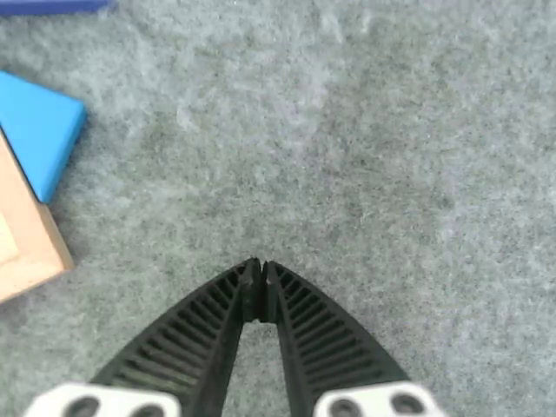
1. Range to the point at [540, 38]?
16.8 cm
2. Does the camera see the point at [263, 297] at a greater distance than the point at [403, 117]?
no
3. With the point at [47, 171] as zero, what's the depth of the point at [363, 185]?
2.4 cm
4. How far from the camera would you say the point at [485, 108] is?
16.1 cm
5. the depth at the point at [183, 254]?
13.7 cm
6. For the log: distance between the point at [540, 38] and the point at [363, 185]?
10.3 cm
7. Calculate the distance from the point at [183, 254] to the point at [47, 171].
5.1 cm
